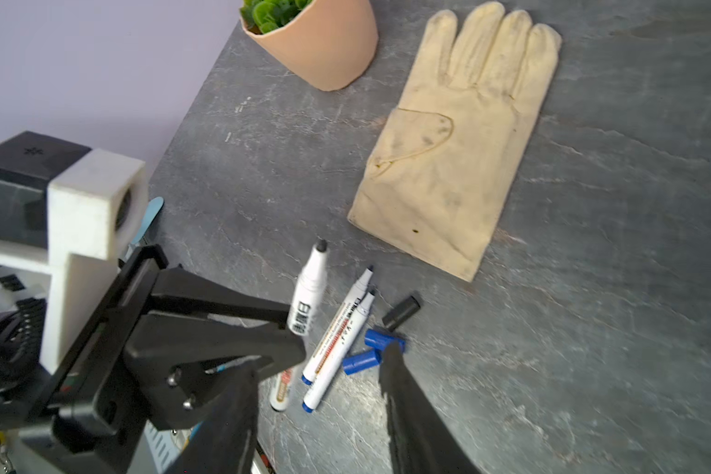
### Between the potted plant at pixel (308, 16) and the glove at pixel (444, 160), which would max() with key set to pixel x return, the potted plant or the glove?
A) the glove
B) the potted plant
A) the glove

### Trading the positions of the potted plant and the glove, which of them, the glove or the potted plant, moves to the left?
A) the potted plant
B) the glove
B) the glove

